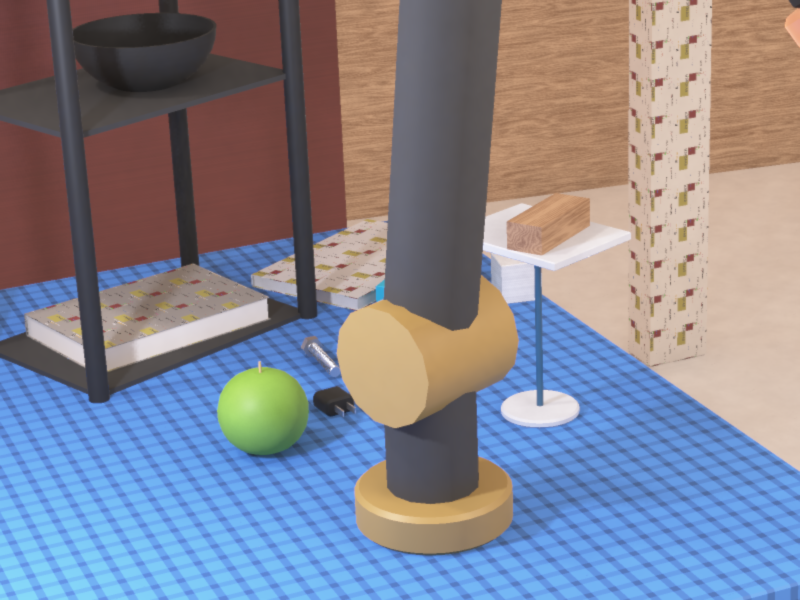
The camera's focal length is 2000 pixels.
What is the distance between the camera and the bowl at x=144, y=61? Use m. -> The distance from the camera to the bowl at x=144, y=61 is 1.96 meters.
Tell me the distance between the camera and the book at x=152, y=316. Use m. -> The range from the camera to the book at x=152, y=316 is 2.09 meters.
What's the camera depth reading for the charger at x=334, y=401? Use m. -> The camera is separated from the charger at x=334, y=401 by 1.90 meters.
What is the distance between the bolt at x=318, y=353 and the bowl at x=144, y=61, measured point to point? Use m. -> The 3D distance between the bolt at x=318, y=353 and the bowl at x=144, y=61 comes to 0.34 meters.
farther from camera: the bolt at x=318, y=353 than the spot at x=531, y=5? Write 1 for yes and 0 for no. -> 0
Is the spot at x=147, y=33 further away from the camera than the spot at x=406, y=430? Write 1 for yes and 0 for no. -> 1
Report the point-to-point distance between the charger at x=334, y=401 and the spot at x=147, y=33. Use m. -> The spot at x=147, y=33 lies at a distance from the charger at x=334, y=401 of about 0.46 meters.
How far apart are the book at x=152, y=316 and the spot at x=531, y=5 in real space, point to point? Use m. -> The segment joining the book at x=152, y=316 and the spot at x=531, y=5 has a length of 3.30 meters.
